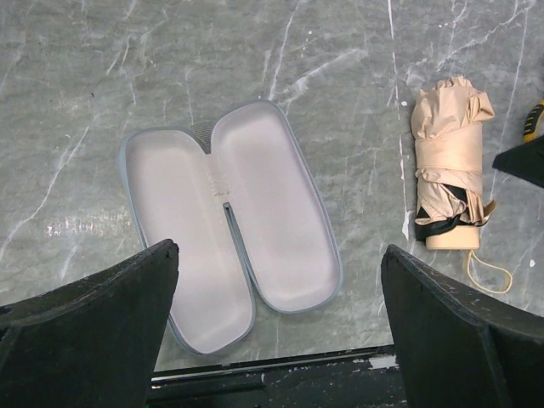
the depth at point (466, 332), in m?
That's 0.072 m.
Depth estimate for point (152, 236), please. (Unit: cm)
31.5 cm, roughly.
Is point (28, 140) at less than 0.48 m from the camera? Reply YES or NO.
YES
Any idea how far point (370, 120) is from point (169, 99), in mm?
202 mm
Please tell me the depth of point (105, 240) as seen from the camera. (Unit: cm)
Around 30.6 cm.
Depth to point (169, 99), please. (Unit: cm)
Point (169, 99) sits about 33.5 cm away.
